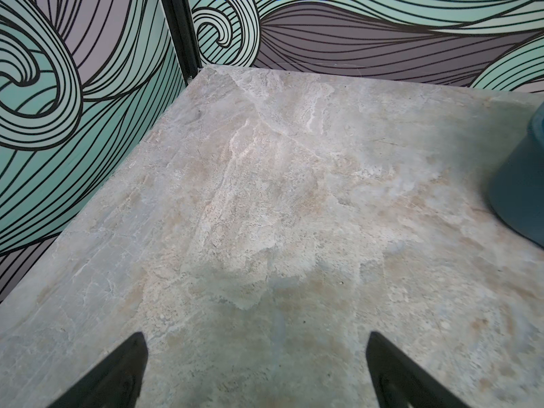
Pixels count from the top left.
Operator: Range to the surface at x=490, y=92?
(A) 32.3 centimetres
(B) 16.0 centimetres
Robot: (A)
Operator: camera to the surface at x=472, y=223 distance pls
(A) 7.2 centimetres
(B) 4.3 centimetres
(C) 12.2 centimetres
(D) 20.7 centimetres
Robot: (D)
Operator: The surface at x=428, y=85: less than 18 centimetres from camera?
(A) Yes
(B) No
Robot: (B)
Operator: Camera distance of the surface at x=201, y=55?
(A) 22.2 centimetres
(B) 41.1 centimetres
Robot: (B)
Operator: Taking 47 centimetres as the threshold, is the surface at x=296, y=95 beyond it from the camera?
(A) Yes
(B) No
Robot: (B)
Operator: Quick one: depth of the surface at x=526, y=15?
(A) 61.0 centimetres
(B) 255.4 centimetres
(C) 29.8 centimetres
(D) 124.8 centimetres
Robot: (C)
